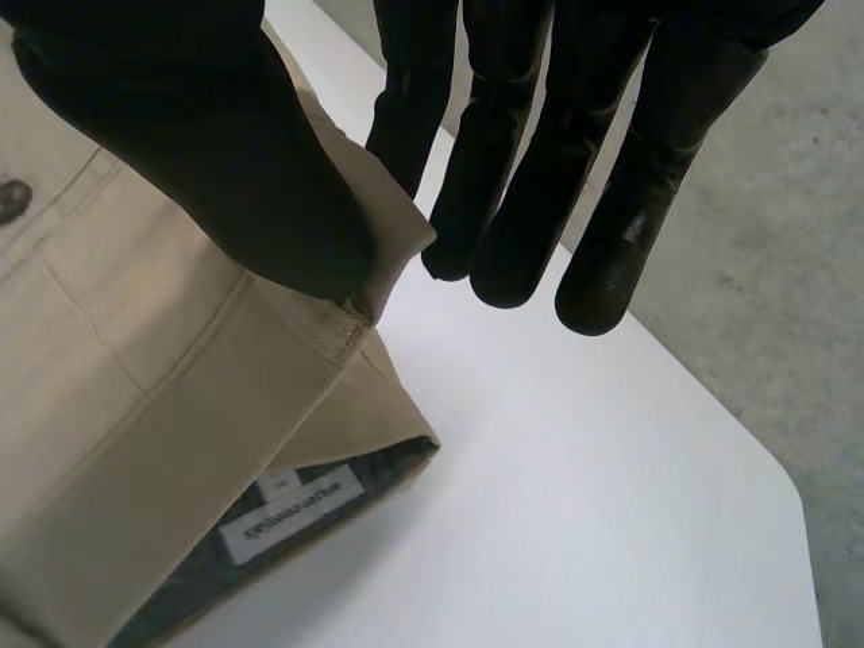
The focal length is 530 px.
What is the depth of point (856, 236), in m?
0.542
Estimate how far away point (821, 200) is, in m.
0.547
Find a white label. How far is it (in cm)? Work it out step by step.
Position in the image: (259, 529)
Opposite edges: (284, 497), (300, 530)
Size in the image = √((300 - 284)² + (530 - 497)²) = 37 px
Actual size ≈ 1.6 cm
Depth = focal length · actual size / size in the image = 530 · 1.6 / 37 = 22.9 cm
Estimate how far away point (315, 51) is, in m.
0.668
